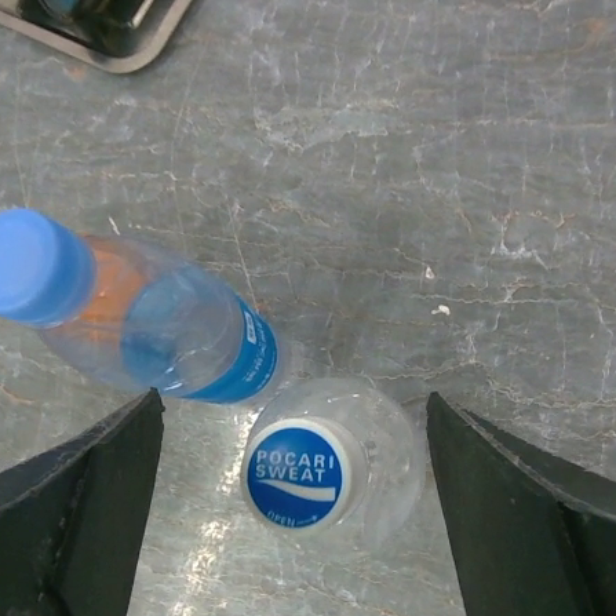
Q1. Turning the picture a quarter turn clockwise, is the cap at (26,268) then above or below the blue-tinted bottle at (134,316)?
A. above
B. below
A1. A

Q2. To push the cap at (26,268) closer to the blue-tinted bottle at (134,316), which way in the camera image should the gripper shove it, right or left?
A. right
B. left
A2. A

